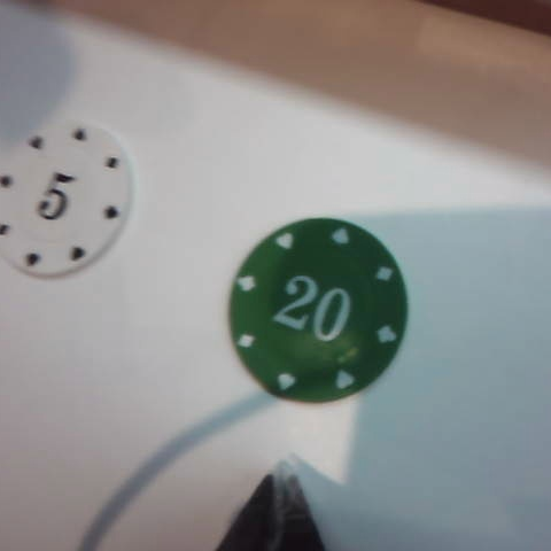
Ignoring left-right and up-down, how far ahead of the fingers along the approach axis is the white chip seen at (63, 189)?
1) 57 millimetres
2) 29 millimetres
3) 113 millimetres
1
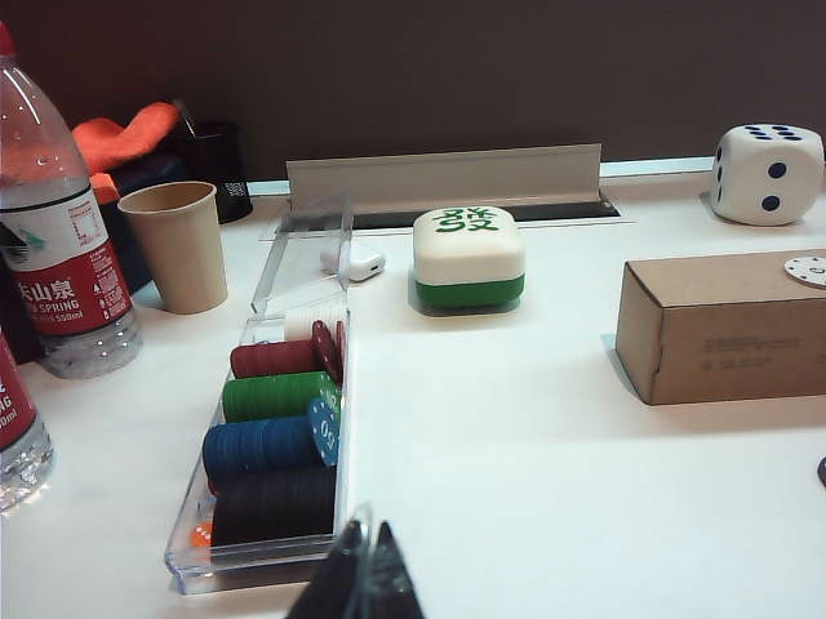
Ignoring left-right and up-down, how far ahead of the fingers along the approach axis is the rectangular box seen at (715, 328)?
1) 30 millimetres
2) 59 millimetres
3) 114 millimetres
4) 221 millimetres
4
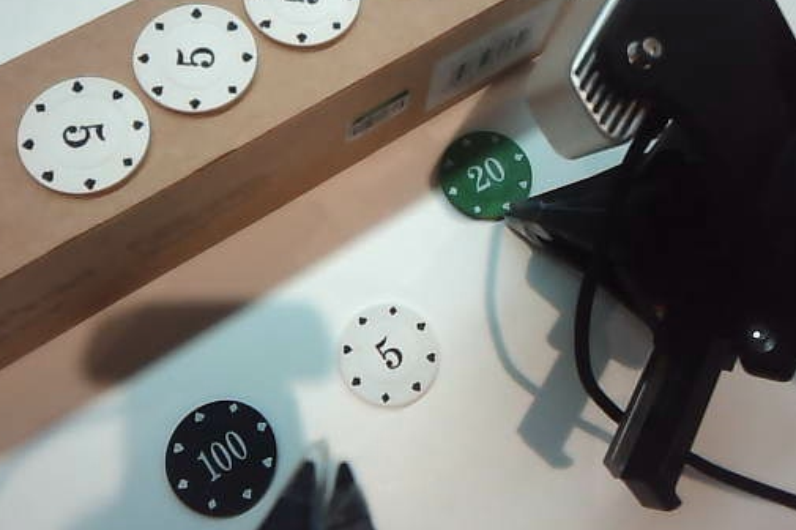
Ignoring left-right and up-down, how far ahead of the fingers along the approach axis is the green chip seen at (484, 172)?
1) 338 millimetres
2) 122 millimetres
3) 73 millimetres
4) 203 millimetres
4
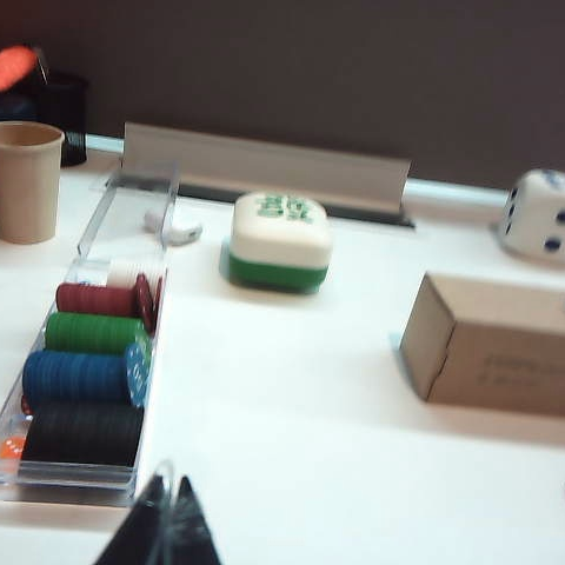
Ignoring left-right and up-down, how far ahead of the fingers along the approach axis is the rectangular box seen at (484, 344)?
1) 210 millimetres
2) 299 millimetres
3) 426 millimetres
1
